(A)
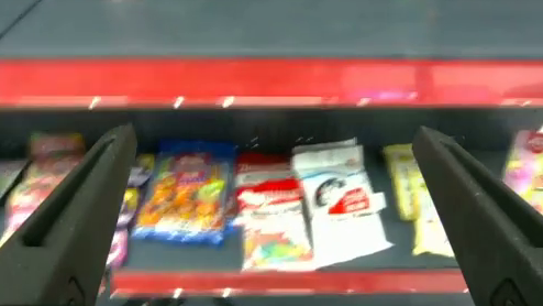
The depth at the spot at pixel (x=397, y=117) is 77.4 centimetres.
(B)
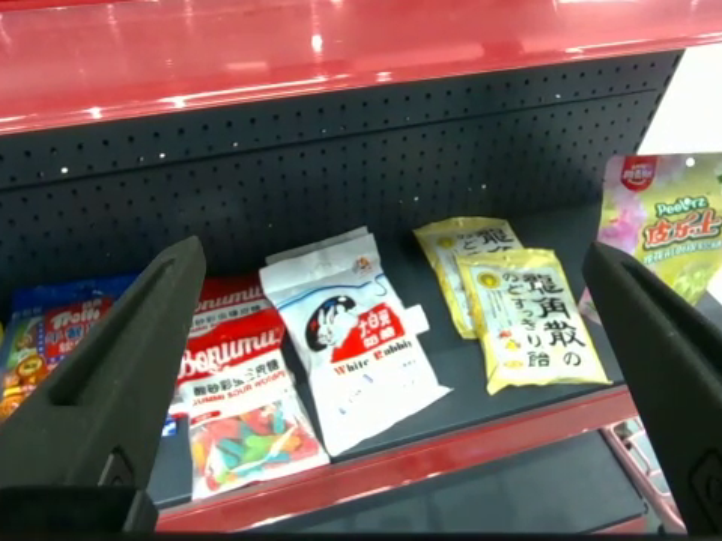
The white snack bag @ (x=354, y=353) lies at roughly 50.6 centimetres from the camera.
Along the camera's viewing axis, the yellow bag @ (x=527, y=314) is 55.4 centimetres out.
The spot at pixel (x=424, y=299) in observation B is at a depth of 60.0 centimetres.
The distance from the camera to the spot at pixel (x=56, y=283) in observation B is 57.5 centimetres.
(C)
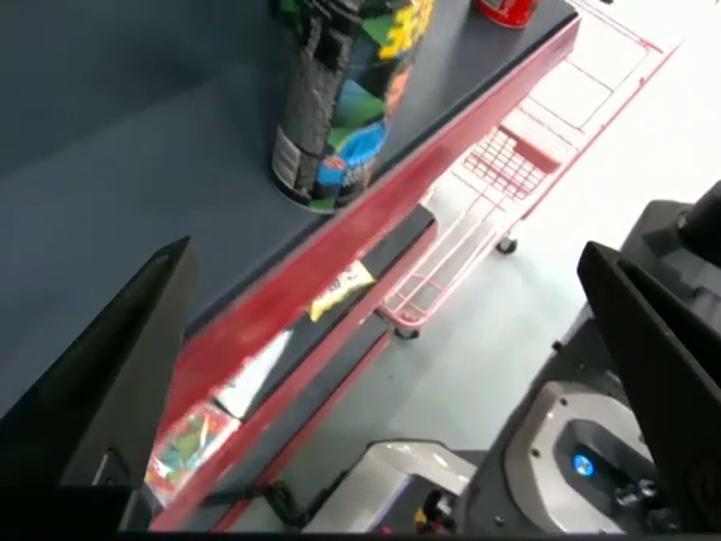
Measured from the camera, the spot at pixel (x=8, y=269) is 24.4 centimetres away.
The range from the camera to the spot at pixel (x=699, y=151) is 203.2 centimetres.
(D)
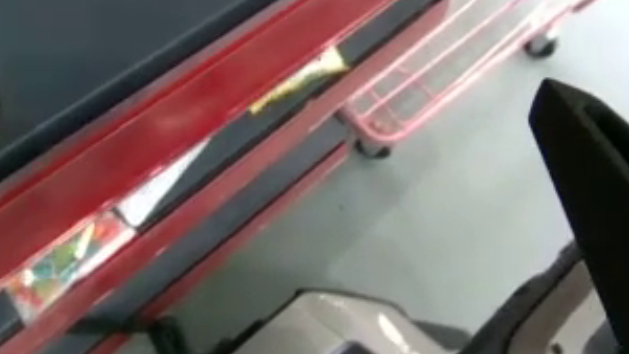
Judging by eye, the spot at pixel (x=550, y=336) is 41.4 centimetres from the camera.
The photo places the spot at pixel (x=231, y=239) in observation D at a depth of 112.1 centimetres.
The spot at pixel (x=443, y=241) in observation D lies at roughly 139.0 centimetres from the camera.
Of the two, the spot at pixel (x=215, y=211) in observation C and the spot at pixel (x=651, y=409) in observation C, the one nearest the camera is the spot at pixel (x=651, y=409) in observation C.
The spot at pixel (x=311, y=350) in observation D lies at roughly 100.6 centimetres from the camera.
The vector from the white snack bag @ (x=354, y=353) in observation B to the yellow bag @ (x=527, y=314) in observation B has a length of 20.3 centimetres.
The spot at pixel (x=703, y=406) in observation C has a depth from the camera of 8.3 centimetres.
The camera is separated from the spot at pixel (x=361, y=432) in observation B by 47.9 centimetres.
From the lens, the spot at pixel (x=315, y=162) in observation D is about 121.6 centimetres away.
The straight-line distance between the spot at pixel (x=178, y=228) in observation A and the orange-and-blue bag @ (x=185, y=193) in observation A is 7.7 centimetres.
